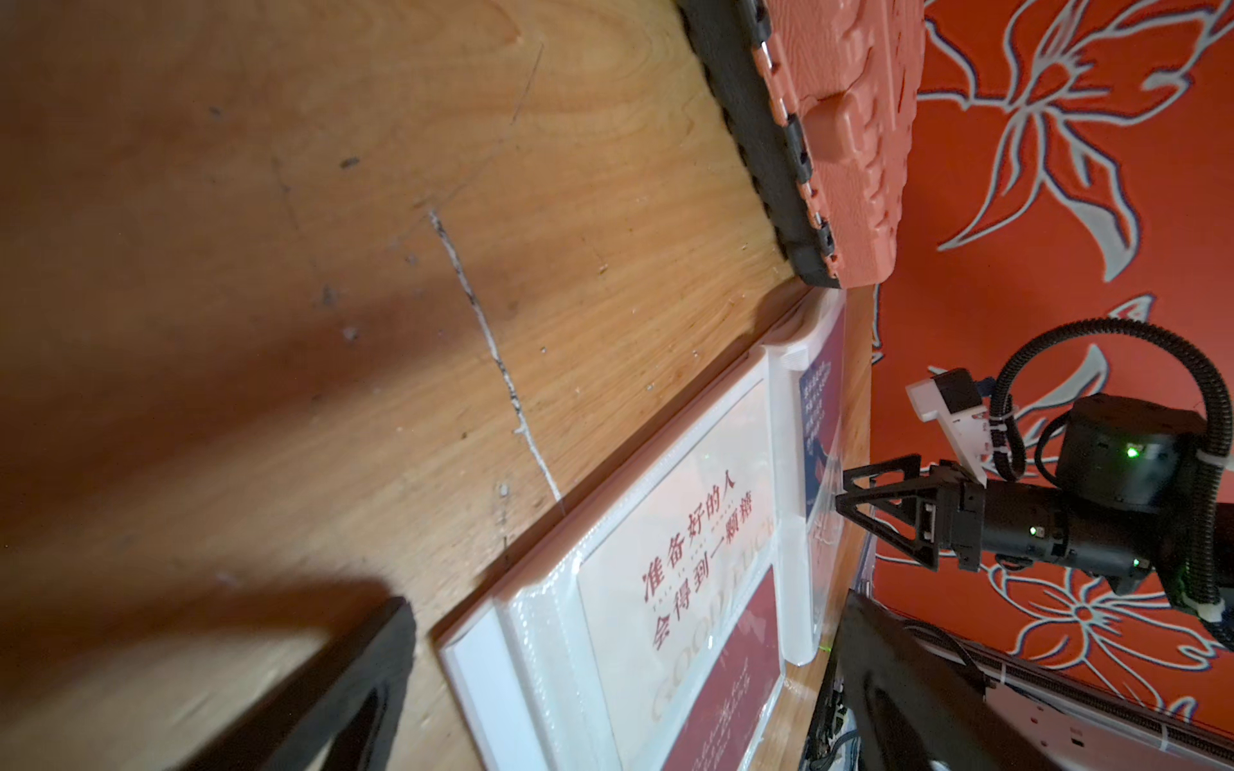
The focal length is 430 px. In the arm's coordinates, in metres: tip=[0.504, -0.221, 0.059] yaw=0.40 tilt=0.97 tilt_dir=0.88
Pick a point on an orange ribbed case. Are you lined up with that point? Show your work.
Orange ribbed case: pixel (849, 133)
Spot straight below the gripper: (507, 559)
Error right in the image ≈ 0.132 m
Error up in the image ≈ 0.136 m
Image right, in the arm's axes = (cos(yaw), sin(yaw)) = (cos(0.40), sin(0.40)) = (0.921, 0.389)
Image up, in the arm's axes = (-sin(yaw), cos(yaw)) = (-0.389, 0.921)
Move = error right · image right + error up · image up = 0.132 · (0.921, 0.389) + 0.136 · (-0.389, 0.921) = (0.069, 0.177) m
New position = tip + move = (0.504, -0.221) + (0.069, 0.177) = (0.573, -0.044) m
Distance to move = √(0.069² + 0.177²) = 0.190 m
Lined up (within 0.02 m)? 0.190 ≥ 0.02, so no
